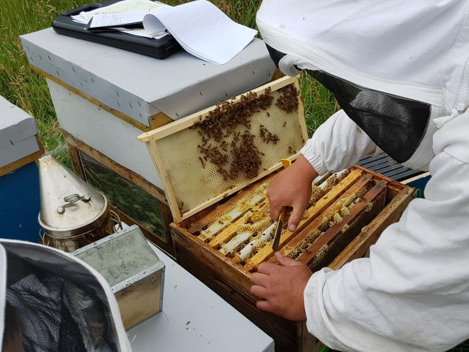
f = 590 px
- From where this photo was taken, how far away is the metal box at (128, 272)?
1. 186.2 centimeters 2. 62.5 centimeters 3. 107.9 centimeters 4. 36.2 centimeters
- 3
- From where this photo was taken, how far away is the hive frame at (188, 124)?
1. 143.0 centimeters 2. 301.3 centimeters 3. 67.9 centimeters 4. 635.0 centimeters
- 1
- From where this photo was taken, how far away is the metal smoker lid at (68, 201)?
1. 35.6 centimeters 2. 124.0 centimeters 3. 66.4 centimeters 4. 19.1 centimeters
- 2
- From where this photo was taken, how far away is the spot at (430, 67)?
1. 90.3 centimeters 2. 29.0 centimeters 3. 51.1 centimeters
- 1
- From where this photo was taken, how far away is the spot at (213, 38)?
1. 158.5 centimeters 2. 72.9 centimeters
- 1
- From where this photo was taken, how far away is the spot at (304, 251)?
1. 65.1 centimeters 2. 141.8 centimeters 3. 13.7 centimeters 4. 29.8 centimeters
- 2
